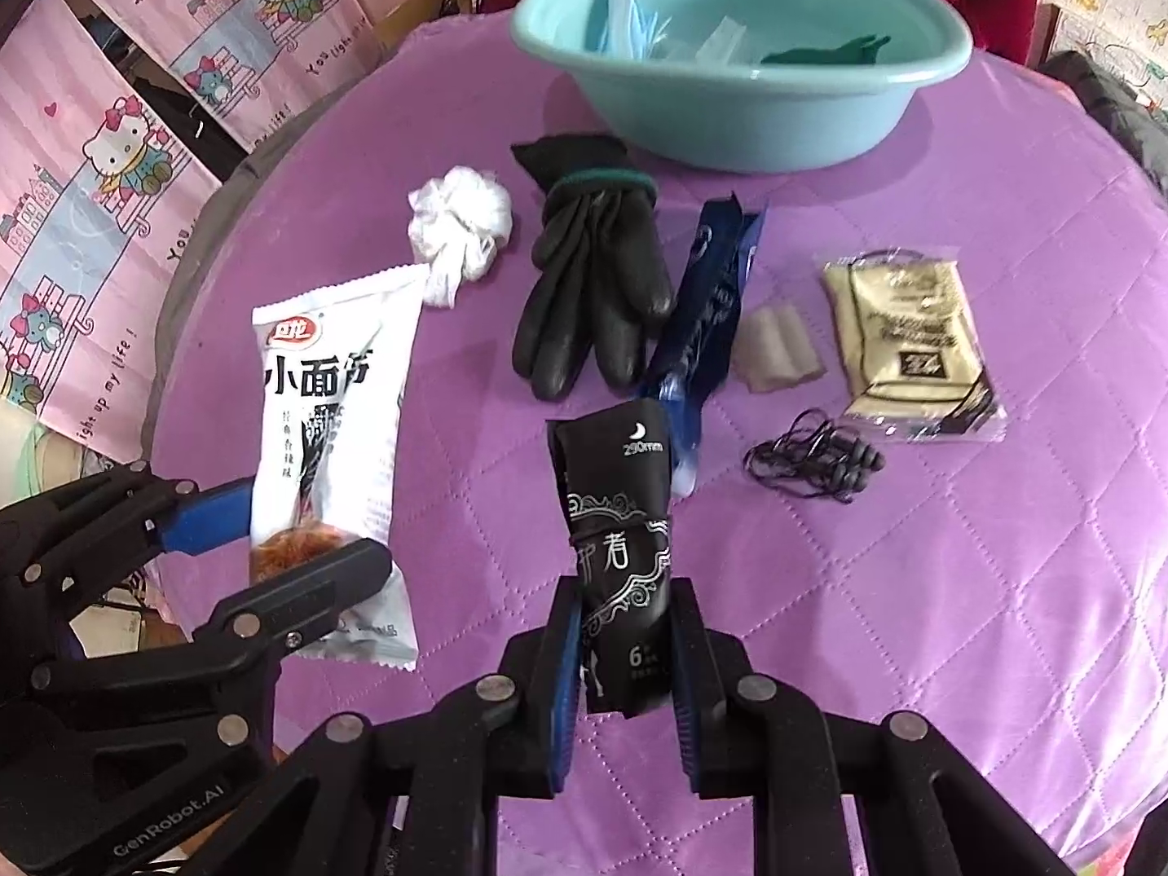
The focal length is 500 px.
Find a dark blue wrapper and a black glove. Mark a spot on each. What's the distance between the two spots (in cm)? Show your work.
Dark blue wrapper: at (707, 305), depth ~ 20.3 cm
Black glove: at (593, 289), depth ~ 21.4 cm
Difference across the image ~ 5.0 cm
Depth difference = 21.4 - 20.3 = 1.1 cm
Straight-line distance = sqrt(difference across the image**2 + depth difference**2) = sqrt(5.0**2 + 1.1**2) = 5.1 cm
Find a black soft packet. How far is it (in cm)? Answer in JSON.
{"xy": [622, 517], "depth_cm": 11.7}
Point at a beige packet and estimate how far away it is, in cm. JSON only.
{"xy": [911, 338], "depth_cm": 18.7}
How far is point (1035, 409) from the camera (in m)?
0.177
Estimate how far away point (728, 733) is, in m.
0.073
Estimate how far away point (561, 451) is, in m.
0.128
